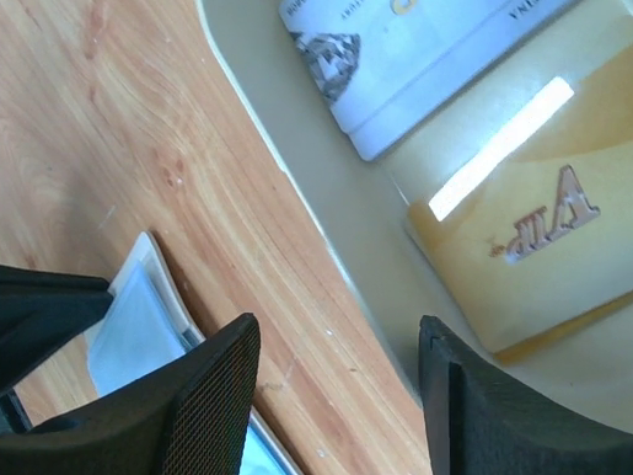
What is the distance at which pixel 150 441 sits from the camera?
0.233 feet

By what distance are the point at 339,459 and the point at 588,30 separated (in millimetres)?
182

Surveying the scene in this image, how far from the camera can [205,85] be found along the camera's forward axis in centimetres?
23.7

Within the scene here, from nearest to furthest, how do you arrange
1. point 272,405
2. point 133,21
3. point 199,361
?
point 199,361, point 272,405, point 133,21

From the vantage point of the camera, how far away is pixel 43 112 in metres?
0.329

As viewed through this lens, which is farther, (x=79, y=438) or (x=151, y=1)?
(x=151, y=1)

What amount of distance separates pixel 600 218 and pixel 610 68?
3.9 centimetres

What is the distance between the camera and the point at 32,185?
0.352 metres

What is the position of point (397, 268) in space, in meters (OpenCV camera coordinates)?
(0.027, 0.010, 0.169)

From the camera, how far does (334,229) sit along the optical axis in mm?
159

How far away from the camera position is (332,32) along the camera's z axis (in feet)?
0.605

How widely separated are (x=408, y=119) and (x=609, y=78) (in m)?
0.062

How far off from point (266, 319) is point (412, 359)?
0.328ft

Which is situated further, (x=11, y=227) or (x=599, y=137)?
(x=11, y=227)

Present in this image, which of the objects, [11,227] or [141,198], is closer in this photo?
[141,198]

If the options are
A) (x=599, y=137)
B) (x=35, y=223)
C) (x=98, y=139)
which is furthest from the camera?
(x=35, y=223)

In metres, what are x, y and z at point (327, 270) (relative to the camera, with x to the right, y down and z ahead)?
(0.005, 0.013, 0.209)

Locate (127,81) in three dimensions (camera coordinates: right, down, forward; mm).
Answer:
(-93, -77, 273)

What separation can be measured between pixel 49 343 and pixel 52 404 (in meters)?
0.120

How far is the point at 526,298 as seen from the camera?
6.07 inches

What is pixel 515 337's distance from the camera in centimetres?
15.9

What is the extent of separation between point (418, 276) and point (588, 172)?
0.061 metres

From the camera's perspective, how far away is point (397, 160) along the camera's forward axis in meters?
0.184
